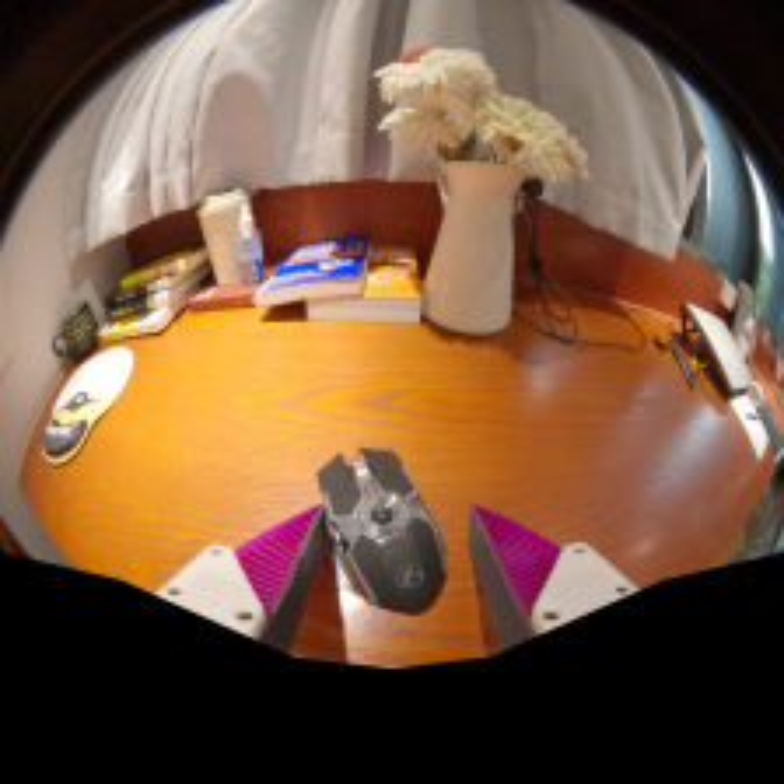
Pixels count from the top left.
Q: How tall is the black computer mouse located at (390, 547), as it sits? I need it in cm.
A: Roughly 3.5 centimetres
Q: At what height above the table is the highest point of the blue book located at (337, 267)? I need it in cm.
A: Roughly 6.4 centimetres
